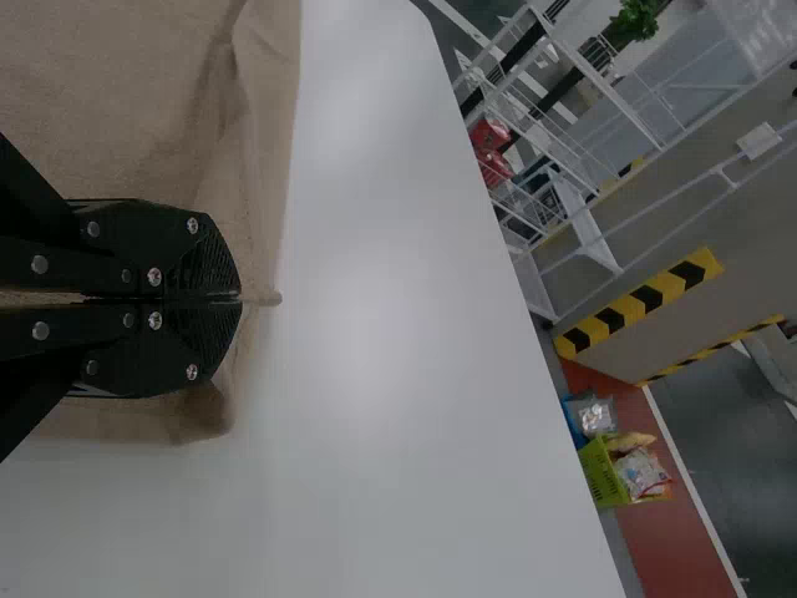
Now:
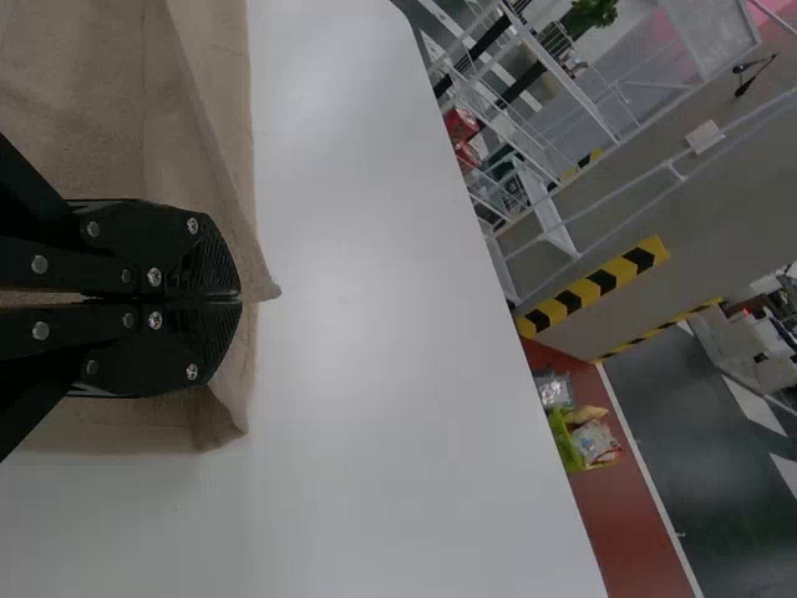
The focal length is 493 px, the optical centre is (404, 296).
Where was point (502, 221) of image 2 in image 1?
[538, 235]
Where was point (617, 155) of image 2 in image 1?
[660, 162]
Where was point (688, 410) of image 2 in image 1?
[746, 438]
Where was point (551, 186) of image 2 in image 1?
[589, 197]
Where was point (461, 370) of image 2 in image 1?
[466, 394]
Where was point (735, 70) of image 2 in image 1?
[793, 66]
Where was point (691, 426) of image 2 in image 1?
[751, 456]
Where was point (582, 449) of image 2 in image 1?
[627, 480]
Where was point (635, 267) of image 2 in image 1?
[683, 282]
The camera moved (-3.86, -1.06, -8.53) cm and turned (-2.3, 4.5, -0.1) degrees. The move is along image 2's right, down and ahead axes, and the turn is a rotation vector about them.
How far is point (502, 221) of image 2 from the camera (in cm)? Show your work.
Same point in image 1: (538, 235)
Lens distortion: small
With the camera's turn undone = (538, 235) rotated by (2.3, -4.5, 0.1) degrees = (498, 216)
Disparity in y = 216 - 221 = -5 px, too small to triangulate
Depth ≈ 280.3 cm
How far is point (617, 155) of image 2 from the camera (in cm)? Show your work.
Same point in image 1: (660, 162)
Lens distortion: small
With the camera's turn undone = (660, 162) rotated by (2.3, -4.5, 0.1) degrees = (616, 146)
Disparity in y = 146 - 155 = -9 px, too small to triangulate
Depth ≈ 241.9 cm
